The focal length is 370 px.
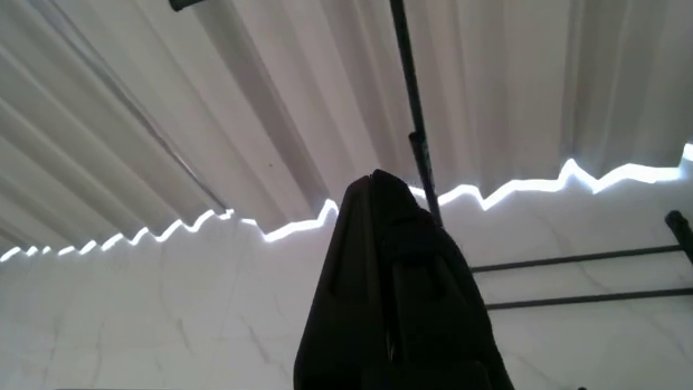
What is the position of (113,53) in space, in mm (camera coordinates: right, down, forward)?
(-743, -453, 1141)

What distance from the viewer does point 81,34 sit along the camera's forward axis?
3.750 ft

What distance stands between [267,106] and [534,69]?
0.862m

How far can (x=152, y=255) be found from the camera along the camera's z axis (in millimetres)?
1816

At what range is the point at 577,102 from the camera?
1204 millimetres

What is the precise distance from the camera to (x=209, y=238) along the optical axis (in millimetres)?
1776

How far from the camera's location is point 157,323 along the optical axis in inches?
61.40

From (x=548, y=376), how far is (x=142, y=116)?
5.377ft

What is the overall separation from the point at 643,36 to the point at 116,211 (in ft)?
7.200

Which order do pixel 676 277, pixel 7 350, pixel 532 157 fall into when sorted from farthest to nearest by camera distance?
pixel 7 350 > pixel 532 157 > pixel 676 277

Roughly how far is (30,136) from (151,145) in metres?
0.471

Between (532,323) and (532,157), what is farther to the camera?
(532,157)

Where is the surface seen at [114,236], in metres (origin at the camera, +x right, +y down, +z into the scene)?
(-1.262, 0.225, 1.948)

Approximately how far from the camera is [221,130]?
1.322m

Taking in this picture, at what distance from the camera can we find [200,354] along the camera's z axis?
4.647 ft

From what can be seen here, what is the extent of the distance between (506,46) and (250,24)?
75.2 centimetres

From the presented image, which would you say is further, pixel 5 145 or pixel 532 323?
pixel 5 145

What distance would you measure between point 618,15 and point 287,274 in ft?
4.567

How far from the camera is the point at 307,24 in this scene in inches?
40.93

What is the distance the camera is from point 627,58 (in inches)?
41.30

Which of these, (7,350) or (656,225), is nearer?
(656,225)

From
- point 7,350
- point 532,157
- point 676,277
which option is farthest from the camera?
point 7,350

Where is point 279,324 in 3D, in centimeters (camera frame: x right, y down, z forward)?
(-25.9, 50.6, 141.0)
